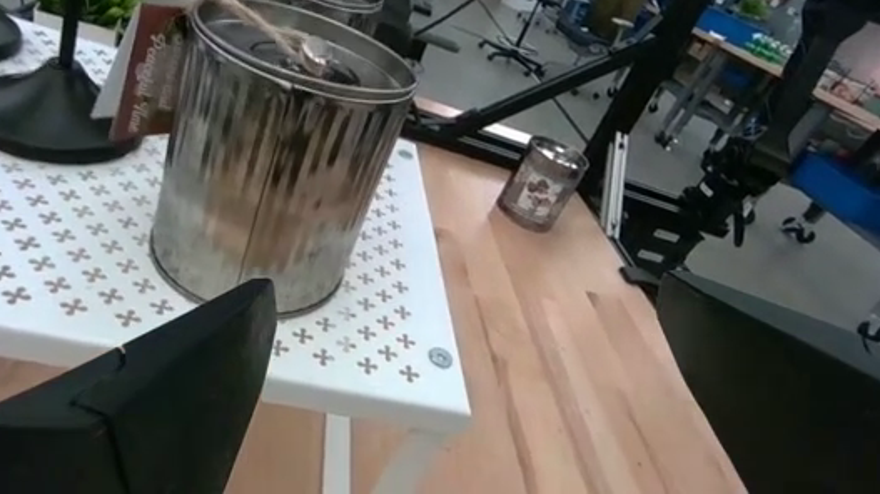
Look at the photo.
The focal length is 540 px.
the tag seen at column 139, row 90 above/below tool axis (wrist cam) (centimetres; count up as positive): 2.8
forward reach from fingertips to the tag seen at column 139, row 90 (centimetres): 8.5
the tag seen at column 139, row 90 horizontal side vs hand: left
